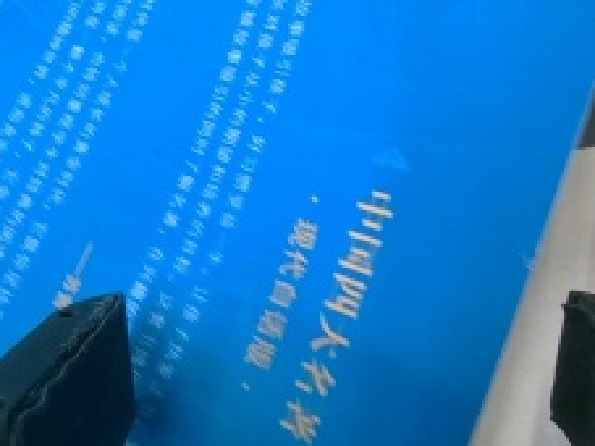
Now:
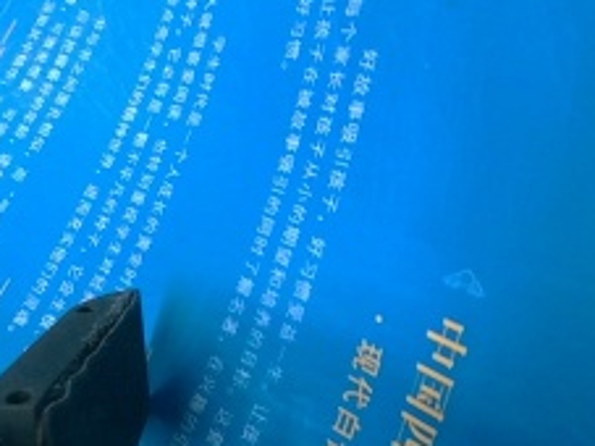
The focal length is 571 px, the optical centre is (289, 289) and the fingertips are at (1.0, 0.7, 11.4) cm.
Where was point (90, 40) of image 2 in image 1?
out of view
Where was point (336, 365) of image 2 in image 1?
[274, 243]
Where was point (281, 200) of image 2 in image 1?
[222, 106]
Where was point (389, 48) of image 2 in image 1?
out of view
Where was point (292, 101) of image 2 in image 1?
[234, 21]
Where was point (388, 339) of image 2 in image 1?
[322, 215]
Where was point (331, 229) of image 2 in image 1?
[270, 129]
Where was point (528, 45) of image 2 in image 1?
out of view
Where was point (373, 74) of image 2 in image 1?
out of view
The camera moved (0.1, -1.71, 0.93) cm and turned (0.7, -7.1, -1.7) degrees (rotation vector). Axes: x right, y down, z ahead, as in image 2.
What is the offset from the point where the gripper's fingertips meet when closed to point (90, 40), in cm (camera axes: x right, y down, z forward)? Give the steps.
Match in image 1: out of view, so can't triangulate
Depth by eye: about 13.5 cm
Right of the camera = (x - centre x) * depth / focal length = (90 - 289) * 13.5 / 571 = -4.7 cm
Down from the camera = (y - centre y) * depth / focal length = (40 - 289) * 13.5 / 571 = -5.9 cm
From the fingertips = (right, down, depth) - fingertips = (-4.7, -5.9, 13.5) - (1.0, 0.7, 11.4) = (-5.7, -6.6, 2.1) cm
Between the fingers? no
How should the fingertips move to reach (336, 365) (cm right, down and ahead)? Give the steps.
Match in image 1: (274, 243)
Lens distortion: small
Corrected for the turn = (274, 243) rotated by (-0.7, 7.1, 1.7) degrees = (346, 250)
Disparity in y = 250 - 365 = -115 px
Pixels from centre = 250 - 289 = -39 px
Depth = (focal length * move down - pixels from centre * move ahead) / disparity = (571 * (-1.71) - (-39) * 0.93) / (-115) = (-976.41 - (-36.27)) / (-115) = -940.14 / (-115) = 8.2 cm
Right of the camera = (x - centre x) * depth / focal length = (336 - 289) * 8.2 / 571 = 0.7 cm
Down from the camera = (y - centre y) * depth / focal length = (365 - 289) * 8.2 / 571 = 1.1 cm
From the fingertips = (right, down, depth) - fingertips = (0.7, 1.1, 8.2) - (1.0, 0.7, 11.4) = (-0.3, 0.4, -3.2) cm
Between the fingers? maybe
